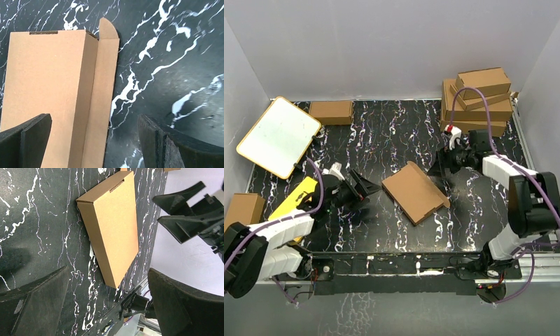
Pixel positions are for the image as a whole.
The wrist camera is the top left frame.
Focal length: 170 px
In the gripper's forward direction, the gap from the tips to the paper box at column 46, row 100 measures 5.4 cm.
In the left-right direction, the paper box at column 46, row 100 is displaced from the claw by 6.2 cm left.
